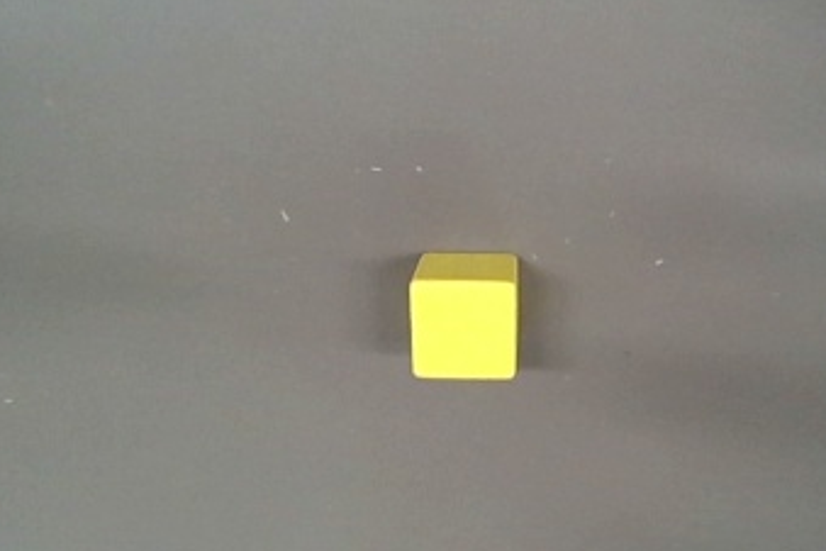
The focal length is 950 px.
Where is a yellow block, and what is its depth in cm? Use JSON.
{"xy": [461, 291], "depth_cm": 44.0}
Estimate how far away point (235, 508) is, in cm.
53.5
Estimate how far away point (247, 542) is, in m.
0.54
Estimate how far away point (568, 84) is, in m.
0.46
